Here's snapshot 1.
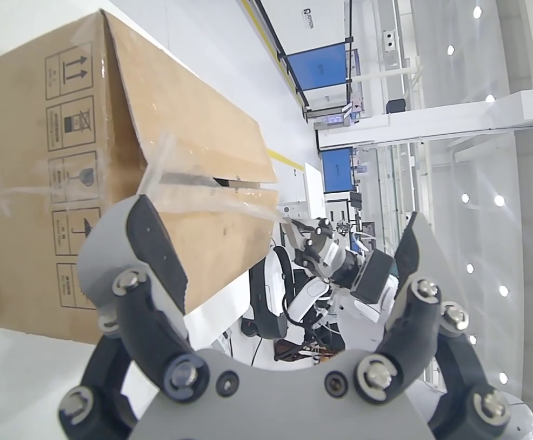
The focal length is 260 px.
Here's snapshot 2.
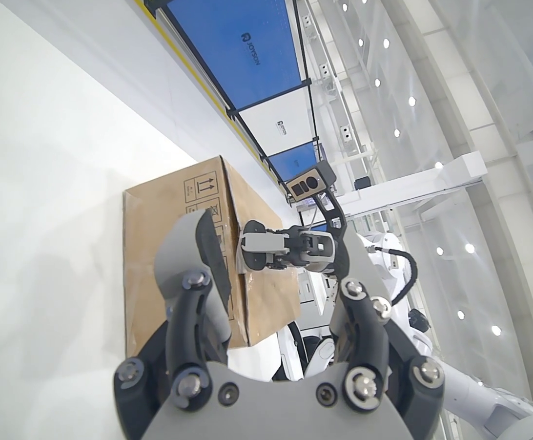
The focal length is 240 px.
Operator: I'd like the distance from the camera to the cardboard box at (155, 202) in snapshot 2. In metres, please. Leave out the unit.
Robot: 0.33
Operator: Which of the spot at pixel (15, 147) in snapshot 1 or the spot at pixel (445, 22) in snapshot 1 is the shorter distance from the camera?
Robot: spot at pixel (15, 147) in snapshot 1
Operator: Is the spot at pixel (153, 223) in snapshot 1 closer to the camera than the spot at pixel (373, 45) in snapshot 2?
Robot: yep
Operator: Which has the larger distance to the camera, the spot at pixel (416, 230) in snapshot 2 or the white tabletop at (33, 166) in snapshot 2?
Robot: spot at pixel (416, 230) in snapshot 2
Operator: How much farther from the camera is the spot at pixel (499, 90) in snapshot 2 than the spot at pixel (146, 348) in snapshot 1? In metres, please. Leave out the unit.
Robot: 3.95
